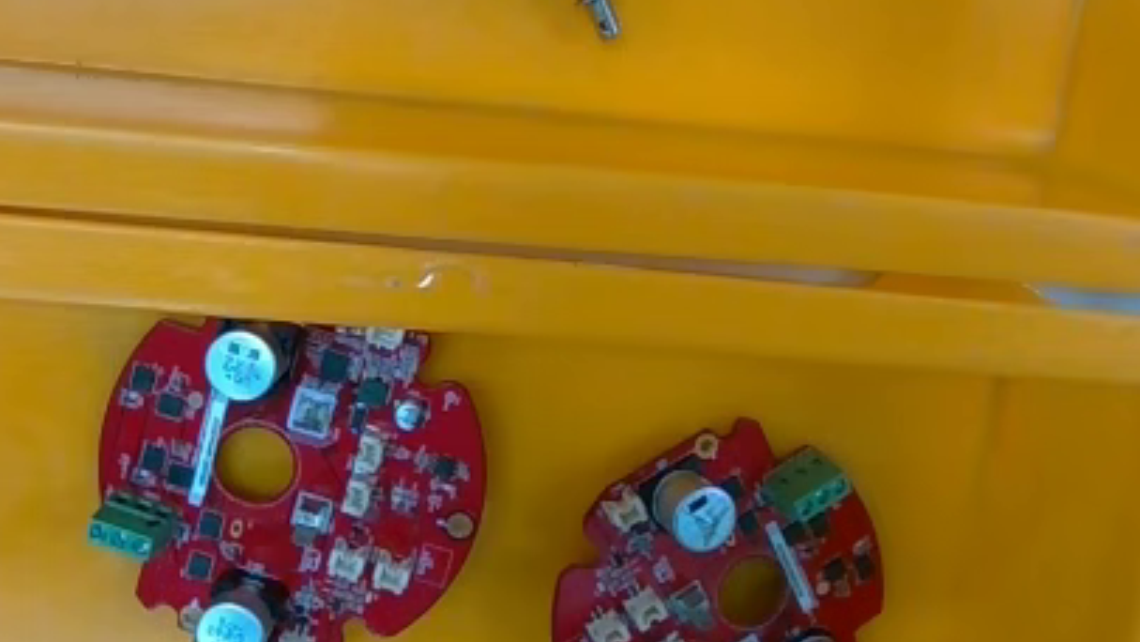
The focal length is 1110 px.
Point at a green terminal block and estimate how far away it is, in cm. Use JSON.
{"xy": [806, 482], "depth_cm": 27.7}
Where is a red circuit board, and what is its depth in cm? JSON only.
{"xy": [617, 632], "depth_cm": 27.3}
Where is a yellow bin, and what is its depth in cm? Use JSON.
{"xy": [1054, 539], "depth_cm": 26.4}
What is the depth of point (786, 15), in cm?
26.0
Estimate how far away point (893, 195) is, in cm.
20.5
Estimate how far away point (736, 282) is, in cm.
20.5
